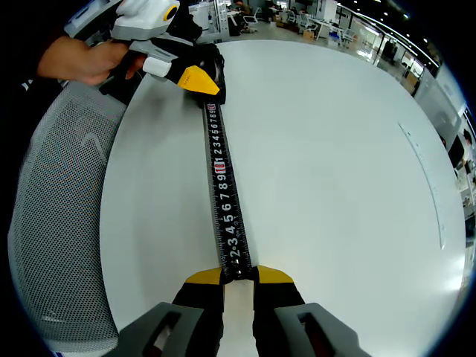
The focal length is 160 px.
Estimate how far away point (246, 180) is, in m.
0.150
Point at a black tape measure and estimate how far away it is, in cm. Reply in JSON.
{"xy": [230, 233], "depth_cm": 11.6}
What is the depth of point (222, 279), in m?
0.092
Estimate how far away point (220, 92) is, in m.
0.181
